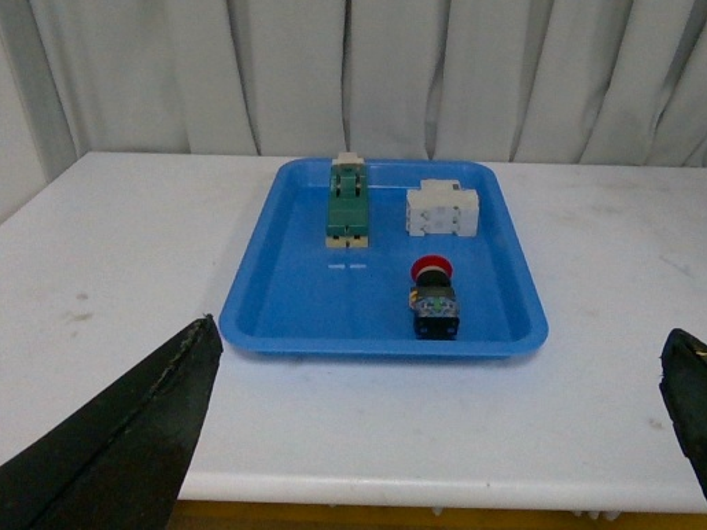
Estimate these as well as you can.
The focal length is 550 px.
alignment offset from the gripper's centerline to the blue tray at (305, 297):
3.1 in left; 10.0 in down
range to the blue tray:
20.0 in
